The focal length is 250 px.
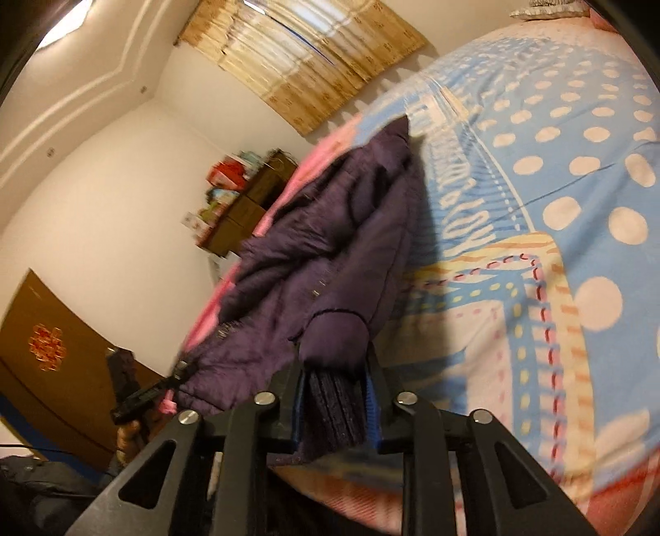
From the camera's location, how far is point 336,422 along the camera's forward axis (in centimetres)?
9.3

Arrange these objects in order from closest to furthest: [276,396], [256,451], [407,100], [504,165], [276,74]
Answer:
[256,451]
[276,396]
[504,165]
[407,100]
[276,74]

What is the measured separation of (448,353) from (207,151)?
2704 mm

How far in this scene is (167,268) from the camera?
162.3 cm

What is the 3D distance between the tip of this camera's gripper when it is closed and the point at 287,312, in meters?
0.121

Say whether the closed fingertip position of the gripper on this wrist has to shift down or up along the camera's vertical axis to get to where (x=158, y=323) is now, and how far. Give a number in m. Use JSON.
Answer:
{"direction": "down", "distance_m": 0.237}

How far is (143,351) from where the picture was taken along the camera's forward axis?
4.431 feet

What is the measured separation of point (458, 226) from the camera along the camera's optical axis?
17.5cm

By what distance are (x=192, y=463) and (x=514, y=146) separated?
29.4cm

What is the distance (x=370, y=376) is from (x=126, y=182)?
93.27 inches

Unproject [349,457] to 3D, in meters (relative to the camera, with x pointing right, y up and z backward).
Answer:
(0.010, -0.104, -0.128)

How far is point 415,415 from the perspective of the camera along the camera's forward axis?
66 millimetres

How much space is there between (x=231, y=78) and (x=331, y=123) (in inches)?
40.47

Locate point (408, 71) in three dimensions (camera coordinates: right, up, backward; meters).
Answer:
(0.547, 1.537, -1.296)

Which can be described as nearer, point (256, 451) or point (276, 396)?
point (256, 451)

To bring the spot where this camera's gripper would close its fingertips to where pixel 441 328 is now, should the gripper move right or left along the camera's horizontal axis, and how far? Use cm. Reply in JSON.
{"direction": "right", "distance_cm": 6.2}

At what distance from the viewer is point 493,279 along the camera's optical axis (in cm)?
12.6

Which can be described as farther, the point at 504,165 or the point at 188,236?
the point at 188,236

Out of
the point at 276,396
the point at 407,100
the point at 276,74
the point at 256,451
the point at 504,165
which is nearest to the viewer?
the point at 256,451

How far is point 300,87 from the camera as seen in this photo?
1550 mm

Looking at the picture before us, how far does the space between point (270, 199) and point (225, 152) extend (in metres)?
0.910

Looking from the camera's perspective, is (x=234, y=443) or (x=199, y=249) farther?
(x=199, y=249)

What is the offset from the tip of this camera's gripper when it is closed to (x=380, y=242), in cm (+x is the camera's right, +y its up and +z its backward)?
(2.8, 6.1, -1.9)

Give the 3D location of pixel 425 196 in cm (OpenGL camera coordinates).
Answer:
(9.3, 8.8, -23.2)

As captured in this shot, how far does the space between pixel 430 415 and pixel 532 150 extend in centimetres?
22.3

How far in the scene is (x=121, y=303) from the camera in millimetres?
1314

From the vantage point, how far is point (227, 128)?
6.489ft
